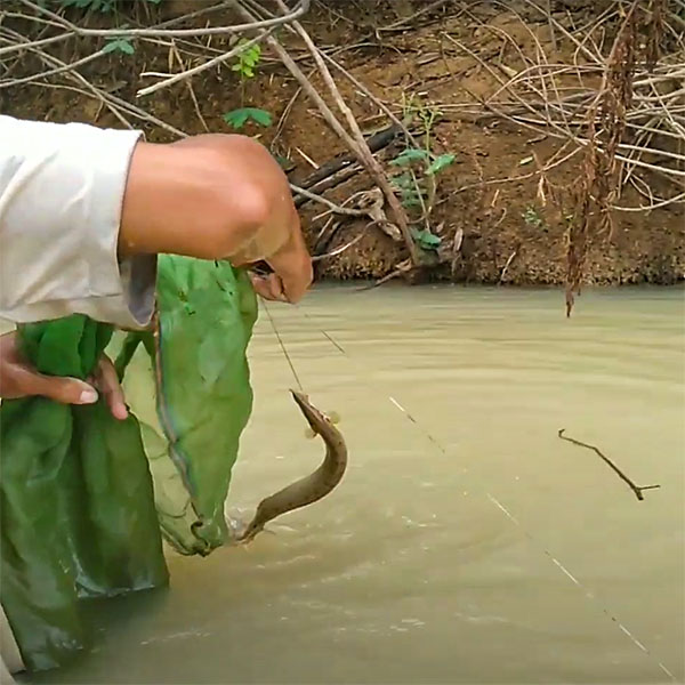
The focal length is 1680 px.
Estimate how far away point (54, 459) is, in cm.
190.2
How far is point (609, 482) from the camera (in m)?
2.50
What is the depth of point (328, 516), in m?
2.36
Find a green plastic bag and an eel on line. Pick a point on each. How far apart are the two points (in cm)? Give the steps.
Green plastic bag: pixel (193, 395), depth ~ 200.2 cm
Eel on line: pixel (308, 482), depth ~ 213.4 cm
Gap in the image plane ~ 17.7 cm
Depth gap = 213.4 - 200.2 = 13.2 cm
Straight-line distance = sqrt(gap in the image plane**2 + depth gap**2) = sqrt(17.7**2 + 13.2**2) = 22.1 cm
